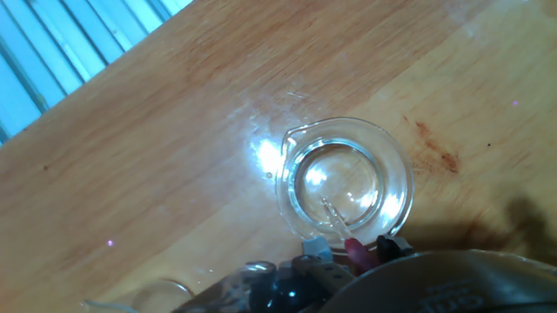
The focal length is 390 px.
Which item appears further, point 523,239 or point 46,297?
point 46,297

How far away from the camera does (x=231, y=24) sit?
0.348m

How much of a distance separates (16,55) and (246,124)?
227 mm

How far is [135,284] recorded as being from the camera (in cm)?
33.3

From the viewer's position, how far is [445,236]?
0.319 meters

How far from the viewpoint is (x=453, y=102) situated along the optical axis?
0.328 meters

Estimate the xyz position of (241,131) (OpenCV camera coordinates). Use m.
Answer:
(-0.037, -0.024, 0.339)

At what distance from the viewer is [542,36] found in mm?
327

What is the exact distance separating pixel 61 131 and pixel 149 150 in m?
0.082

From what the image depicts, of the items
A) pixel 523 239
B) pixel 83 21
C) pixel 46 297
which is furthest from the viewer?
pixel 83 21

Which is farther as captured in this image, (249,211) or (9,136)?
(9,136)

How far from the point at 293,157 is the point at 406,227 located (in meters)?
0.108

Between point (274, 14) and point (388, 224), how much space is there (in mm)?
205

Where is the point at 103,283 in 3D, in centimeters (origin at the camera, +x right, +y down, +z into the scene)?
(-15.3, 10.5, 33.5)

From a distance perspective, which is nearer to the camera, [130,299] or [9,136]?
[130,299]

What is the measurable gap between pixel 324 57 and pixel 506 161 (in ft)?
0.563

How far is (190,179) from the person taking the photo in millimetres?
339

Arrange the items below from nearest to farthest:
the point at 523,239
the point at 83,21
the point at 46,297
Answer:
the point at 523,239 → the point at 46,297 → the point at 83,21

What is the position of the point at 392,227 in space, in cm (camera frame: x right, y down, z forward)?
(8.9, 5.6, 32.2)

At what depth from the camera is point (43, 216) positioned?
34.5cm

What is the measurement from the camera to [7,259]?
34.3cm

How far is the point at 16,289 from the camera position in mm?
340

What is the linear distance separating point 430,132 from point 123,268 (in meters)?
0.282
